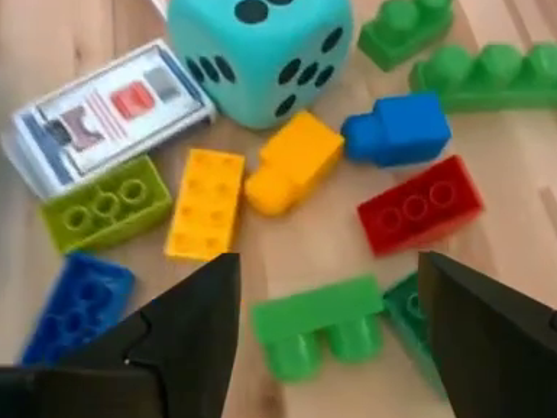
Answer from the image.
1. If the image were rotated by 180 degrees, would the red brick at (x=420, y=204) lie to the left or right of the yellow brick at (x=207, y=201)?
left
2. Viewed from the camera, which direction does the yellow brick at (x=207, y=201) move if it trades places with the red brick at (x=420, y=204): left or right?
right
